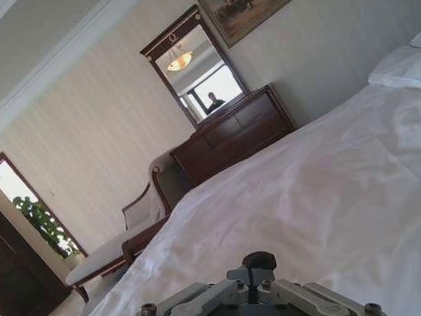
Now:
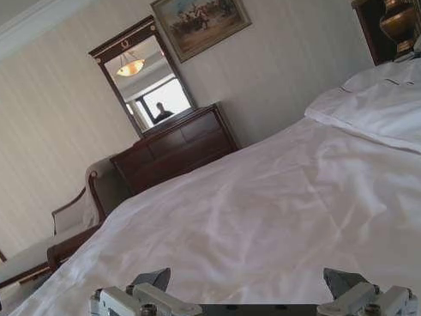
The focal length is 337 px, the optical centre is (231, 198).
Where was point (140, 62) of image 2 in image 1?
[188, 54]
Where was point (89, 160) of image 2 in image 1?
[150, 156]
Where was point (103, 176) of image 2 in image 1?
[165, 170]
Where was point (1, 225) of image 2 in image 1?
[80, 224]
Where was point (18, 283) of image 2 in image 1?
[100, 276]
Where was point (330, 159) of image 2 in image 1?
[412, 123]
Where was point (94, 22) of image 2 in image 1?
[142, 21]
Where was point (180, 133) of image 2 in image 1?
[235, 120]
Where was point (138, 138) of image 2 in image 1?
[194, 130]
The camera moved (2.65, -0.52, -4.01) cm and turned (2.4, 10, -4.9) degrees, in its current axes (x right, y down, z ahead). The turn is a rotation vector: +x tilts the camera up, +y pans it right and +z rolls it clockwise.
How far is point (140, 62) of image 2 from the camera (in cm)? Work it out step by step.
Match in image 1: (188, 54)
Lens distortion: small
Corrected for the turn = (188, 54) rotated by (-2.4, -10, 4.9) degrees = (140, 60)
Shift in y = 60 - 62 = -2 px, too small to triangulate
Depth by eye: about 338.6 cm
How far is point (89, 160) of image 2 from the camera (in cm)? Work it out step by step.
Match in image 1: (150, 156)
Lens distortion: small
Corrected for the turn = (150, 156) rotated by (-2.4, -10, 4.9) degrees = (89, 159)
Shift in y = 159 - 160 = -1 px, too small to triangulate
Depth by eye: about 375.4 cm
